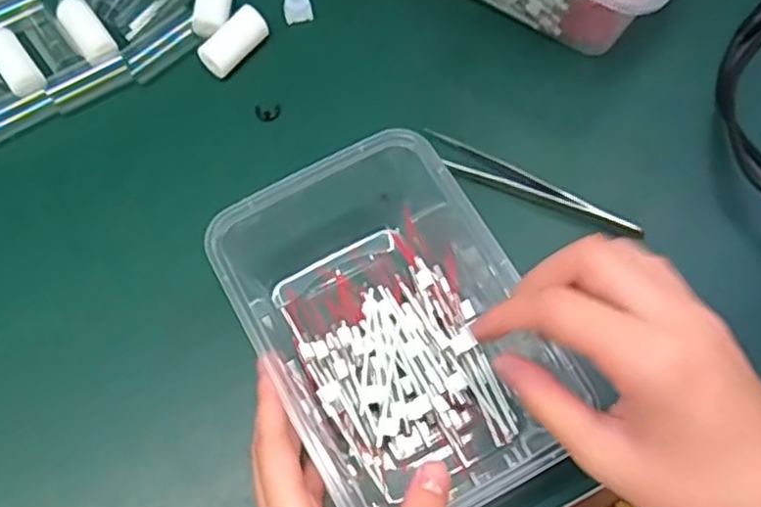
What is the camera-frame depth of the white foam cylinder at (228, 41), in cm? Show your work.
Edges: (206, 68), (261, 15)
Physical span across the view ≈ 4.5 cm
Apparent span = √((261 − 206)² + (68 − 15)²) = 76 px
Focal length ≈ 710 px
Distance = focal length × physical span / apparent span = 710 × 4.5 / 76 = 42.0 cm
